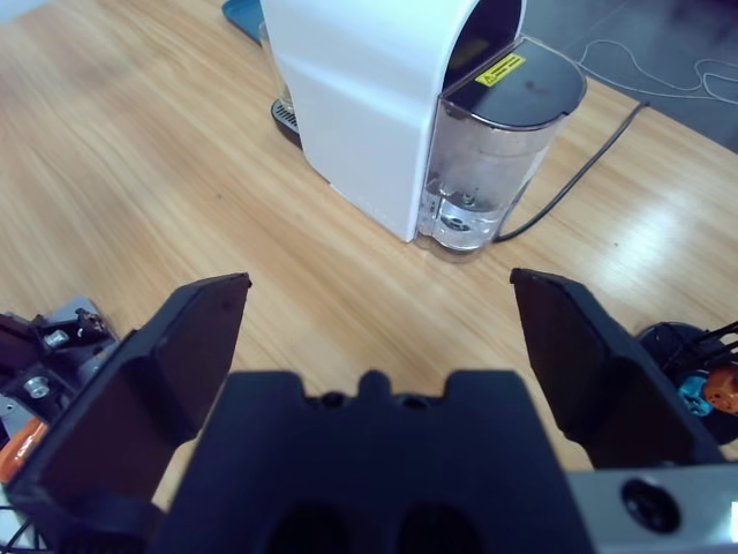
(1) Estimate depth: the point at (27,314). (Unit: metres)
Solution: 0.333
(2) Which of the point at (705,350) and the point at (5,382) is the camera farther from?
Solution: point at (705,350)
(3) Estimate the distance from the camera to the point at (416,233). (Unit: metres)
Solution: 0.360
(4) In this image, which is closer: the point at (249,358) or the point at (88,24)?
Solution: point at (249,358)
(5) Please report the distance between the lens and the point at (215,113). (Unit: metres)
Solution: 0.469
(6) I'm wondering how far the point at (249,358) is from the point at (27,314). (Unit: metres)
Solution: 0.237
